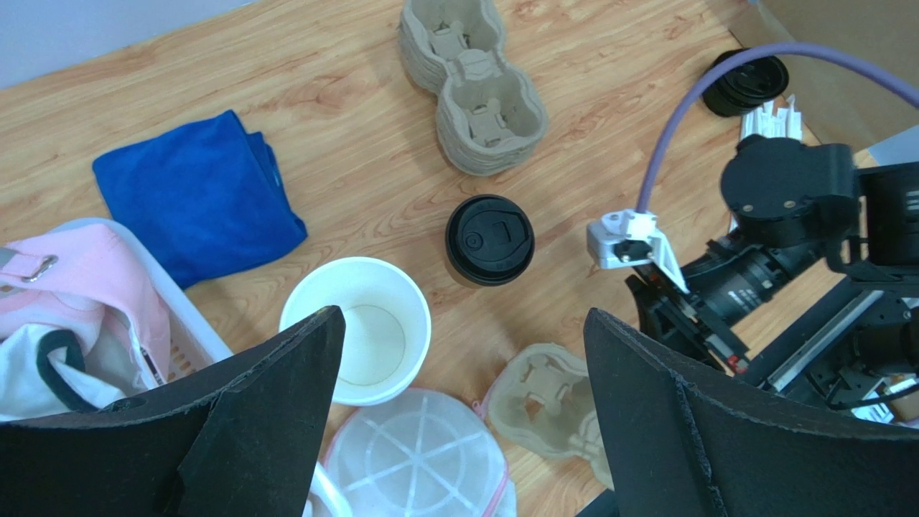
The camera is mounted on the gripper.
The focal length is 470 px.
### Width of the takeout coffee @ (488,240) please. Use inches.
3.3 in

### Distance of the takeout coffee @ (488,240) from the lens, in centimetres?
43.8 cm

